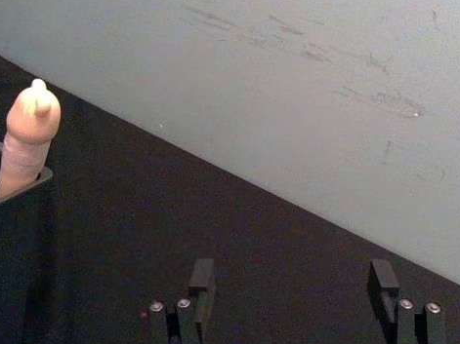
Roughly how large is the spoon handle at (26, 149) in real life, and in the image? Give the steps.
Physical size ≈ 4.5 cm
Endpoints: (19, 189), (41, 80)
Apparent size = √((41 - 19)² + (189 - 80)²) = 111 px
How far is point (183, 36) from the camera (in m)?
0.425
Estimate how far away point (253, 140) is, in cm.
44.5
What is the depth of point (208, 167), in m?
0.450
